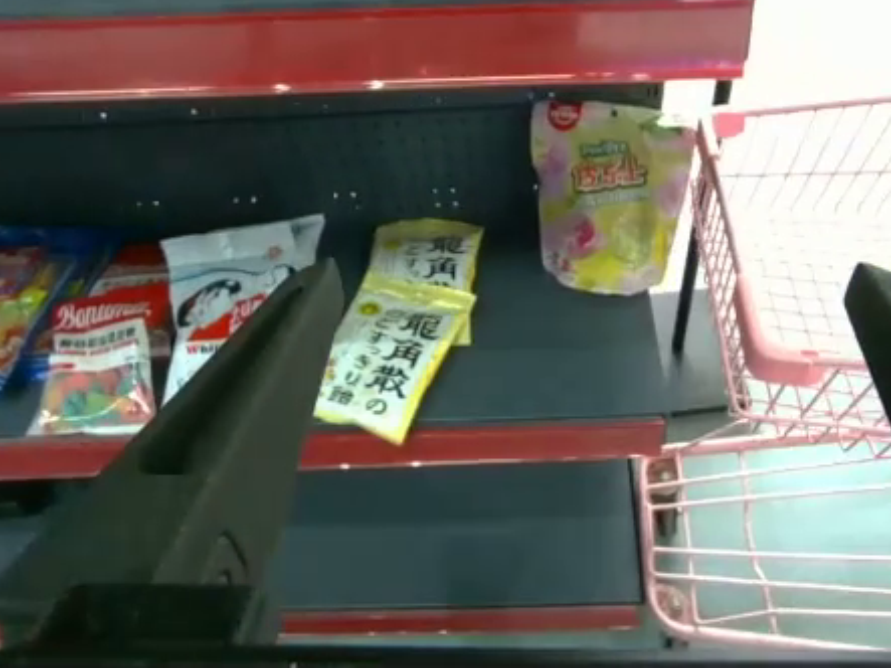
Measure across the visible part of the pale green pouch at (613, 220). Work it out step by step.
Physical size ≈ 20.8 cm
Edge pixels: (613, 103), (613, 294)
Size in the image = 294 - 103 = 191 px
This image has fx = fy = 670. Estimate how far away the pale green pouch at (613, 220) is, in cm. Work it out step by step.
Depth = focal length × physical size / size in the image = 670 × 20.8 / 191 = 73.0 cm
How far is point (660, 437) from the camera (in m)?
0.675
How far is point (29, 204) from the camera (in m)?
0.816
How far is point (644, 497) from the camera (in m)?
1.000
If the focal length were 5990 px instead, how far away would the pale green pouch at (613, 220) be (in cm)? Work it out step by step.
Depth = focal length × physical size / size in the image = 5990 × 20.8 / 191 = 652.3 cm
